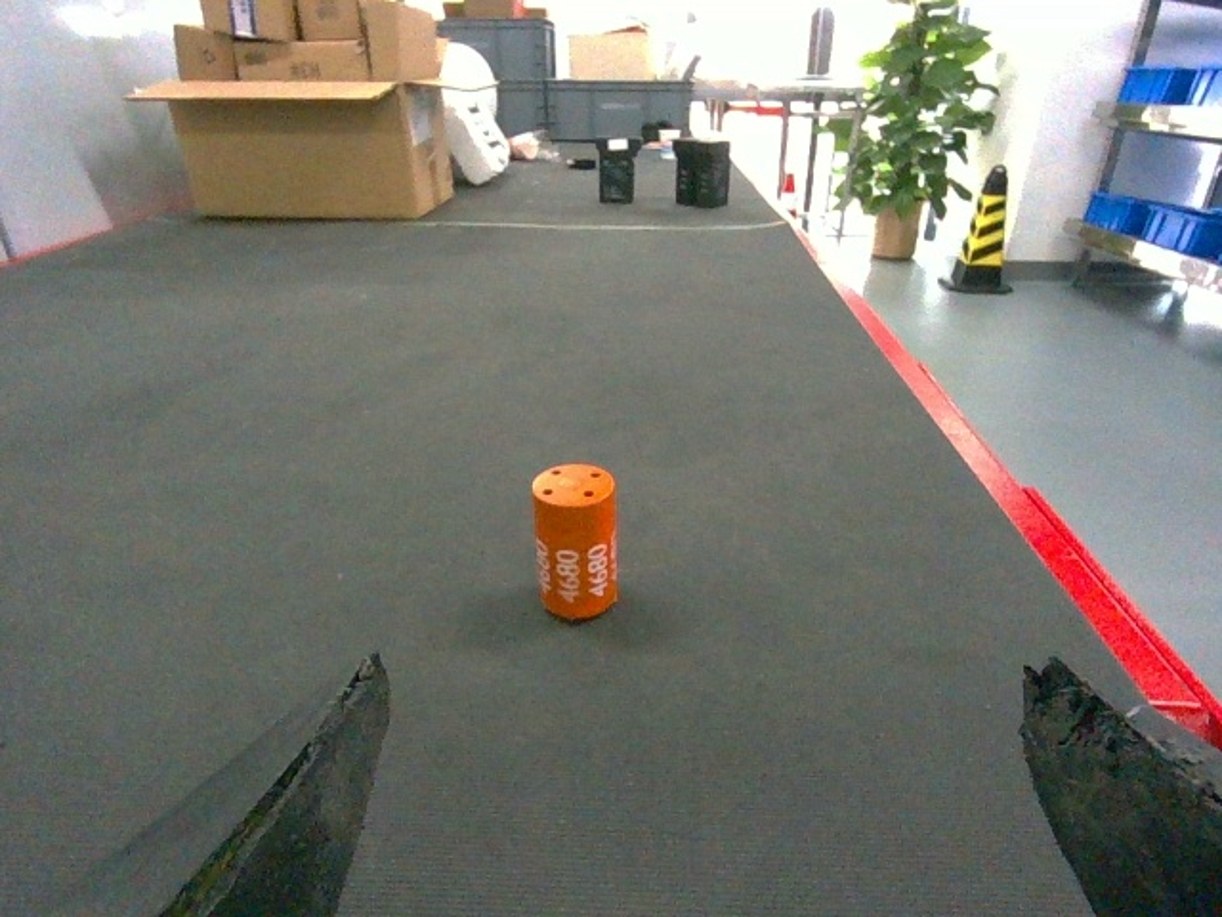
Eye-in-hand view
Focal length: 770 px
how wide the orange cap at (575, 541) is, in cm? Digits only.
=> 4.3
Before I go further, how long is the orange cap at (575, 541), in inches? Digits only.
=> 3.5
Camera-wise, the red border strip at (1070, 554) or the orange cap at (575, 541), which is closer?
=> orange cap
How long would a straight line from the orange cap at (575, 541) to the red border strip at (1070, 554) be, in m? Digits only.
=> 0.318
